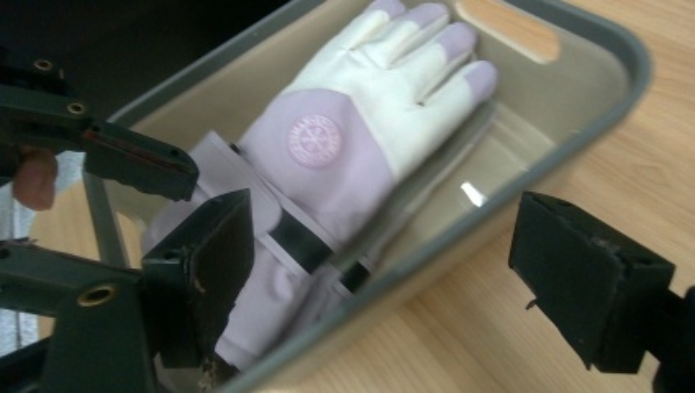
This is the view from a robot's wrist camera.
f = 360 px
### How much distance separates the camera from the glove near (353,140), in inches? Digits only.
7.6

### How much distance separates the camera from the surface at (694,190), in inches? Digits only.
8.1

### Which is nearer to us in this shot, the surface at (171,49) or the surface at (600,180)?
surface at (600,180)

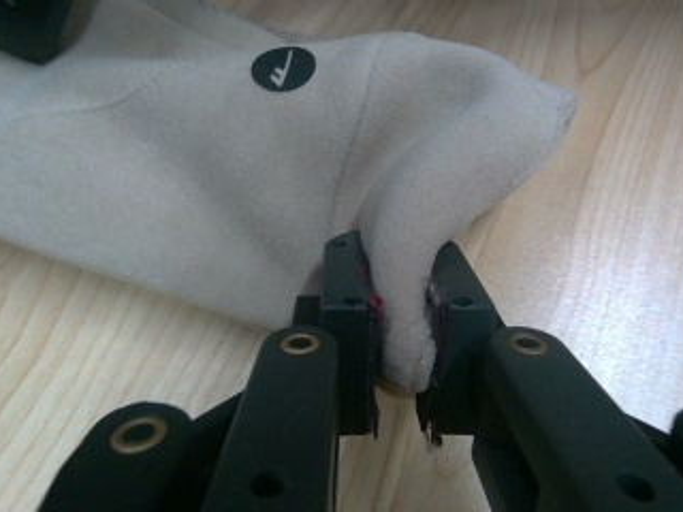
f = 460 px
### How much distance separates the camera from the tan glove near (212,182), in inches? Digits only.
4.8

### How much distance separates the camera from the surface at (269,263), in inches? Digits only.
4.4

### Which is nearer to us in this shot, the surface at (225,389) or the surface at (547,365)?
surface at (547,365)

